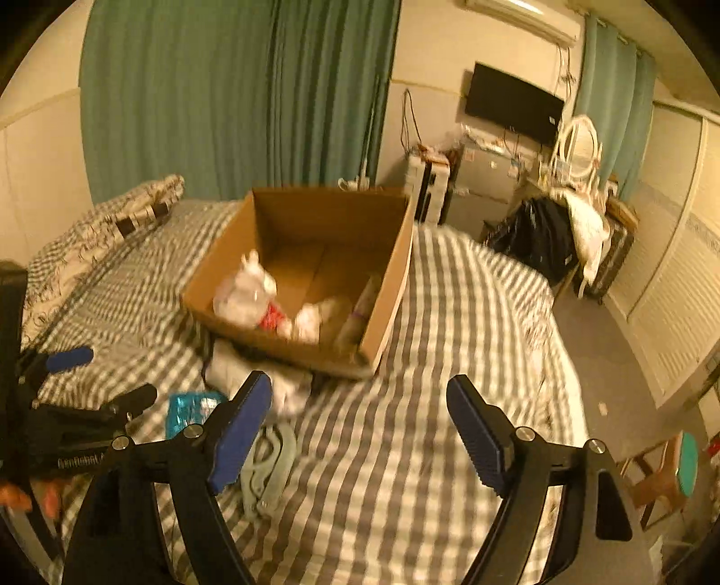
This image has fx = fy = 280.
Question: distance from camera to pixel x=217, y=419?
(A) 5 cm
(B) 21 cm
(C) 13 cm
(D) 8 cm
Answer: D

Question: From pixel x=440, y=344, how far is pixel x=493, y=508?
(A) 27 cm
(B) 18 cm
Answer: B

Question: Compare the depth of pixel x=440, y=344 and pixel x=315, y=215. Which is farther?
(A) pixel x=440, y=344
(B) pixel x=315, y=215
Answer: B

Question: Tell me the distance from the viewpoint to pixel x=493, y=508.
(A) 27 cm
(B) 8 cm
(C) 14 cm
(D) 4 cm
Answer: C

Question: Let me know the depth of pixel x=244, y=282.
(A) 5 cm
(B) 16 cm
(C) 29 cm
(D) 9 cm
Answer: C

Question: Which one is closer up, pixel x=254, y=240 or pixel x=536, y=341?
(A) pixel x=536, y=341
(B) pixel x=254, y=240
Answer: B

Question: what is distance between pixel x=254, y=240 and pixel x=315, y=215
(A) 10 cm
(B) 5 cm
Answer: A

